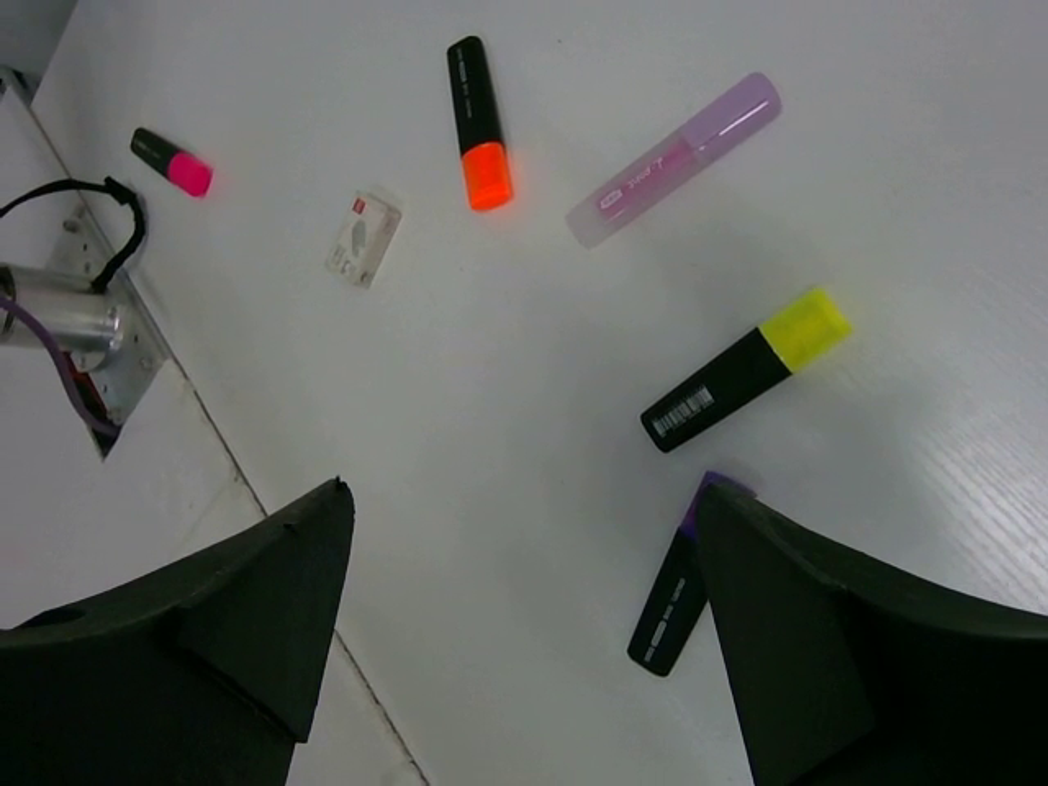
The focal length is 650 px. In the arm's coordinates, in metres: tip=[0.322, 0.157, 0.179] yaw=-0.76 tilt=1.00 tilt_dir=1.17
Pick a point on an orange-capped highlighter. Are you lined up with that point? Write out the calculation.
Orange-capped highlighter: at (485, 167)
Spot straight below the gripper: (715, 462)
Offset right in the picture ≈ -0.122 m
Offset up in the picture ≈ 0.167 m
Picture right, in the arm's axes = (cos(yaw), sin(yaw)) = (cos(-0.76), sin(-0.76)) = (0.725, -0.689)
Picture up, in the arm's axes = (-sin(yaw), cos(yaw)) = (0.689, 0.725)
Move = offset right × picture right + offset up × picture up = -0.122 × (0.725, -0.689) + 0.167 × (0.689, 0.725) = (0.027, 0.205) m
Target = tip + move = (0.322, 0.157) + (0.027, 0.205) = (0.349, 0.362) m
Length of the move = √(0.027² + 0.205²) = 0.207 m
Lined up (within 0.02 m)? 0.207 ≥ 0.02, so no
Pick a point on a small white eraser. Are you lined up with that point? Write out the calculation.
Small white eraser: at (372, 220)
Spot straight below the gripper: (715, 462)
Offset right in the picture ≈ -0.209 m
Offset up in the picture ≈ 0.152 m
Picture right, in the arm's axes = (cos(yaw), sin(yaw)) = (cos(-0.76), sin(-0.76)) = (0.725, -0.689)
Picture up, in the arm's axes = (-sin(yaw), cos(yaw)) = (0.689, 0.725)
Move = offset right × picture right + offset up × picture up = -0.209 × (0.725, -0.689) + 0.152 × (0.689, 0.725) = (-0.047, 0.254) m
Target = tip + move = (0.322, 0.157) + (-0.047, 0.254) = (0.275, 0.411) m
Length of the move = √((-0.047)² + 0.254²) = 0.258 m
Lined up (within 0.02 m)? 0.258 ≥ 0.02, so no
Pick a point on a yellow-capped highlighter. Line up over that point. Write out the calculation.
Yellow-capped highlighter: at (809, 326)
Spot straight below the gripper: (715, 462)
Offset right in the picture ≈ 0.046 m
Offset up in the picture ≈ 0.062 m
Picture right, in the arm's axes = (cos(yaw), sin(yaw)) = (cos(-0.76), sin(-0.76)) = (0.725, -0.689)
Picture up, in the arm's axes = (-sin(yaw), cos(yaw)) = (0.689, 0.725)
Move = offset right × picture right + offset up × picture up = 0.046 × (0.725, -0.689) + 0.062 × (0.689, 0.725) = (0.076, 0.013) m
Target = tip + move = (0.322, 0.157) + (0.076, 0.013) = (0.398, 0.170) m
Length of the move = √(0.076² + 0.013²) = 0.077 m
Already lined up (within 0.02 m)? 0.077 ≥ 0.02, so no
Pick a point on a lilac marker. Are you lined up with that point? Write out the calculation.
Lilac marker: at (750, 105)
Spot straight below the gripper: (715, 462)
Offset right in the picture ≈ 0.023 m
Offset up in the picture ≈ 0.171 m
Picture right, in the arm's axes = (cos(yaw), sin(yaw)) = (cos(-0.76), sin(-0.76)) = (0.725, -0.689)
Picture up, in the arm's axes = (-sin(yaw), cos(yaw)) = (0.689, 0.725)
Move = offset right × picture right + offset up × picture up = 0.023 × (0.725, -0.689) + 0.171 × (0.689, 0.725) = (0.134, 0.108) m
Target = tip + move = (0.322, 0.157) + (0.134, 0.108) = (0.456, 0.265) m
Length of the move = √(0.134² + 0.108²) = 0.172 m
Lined up (within 0.02 m)? 0.172 ≥ 0.02, so no
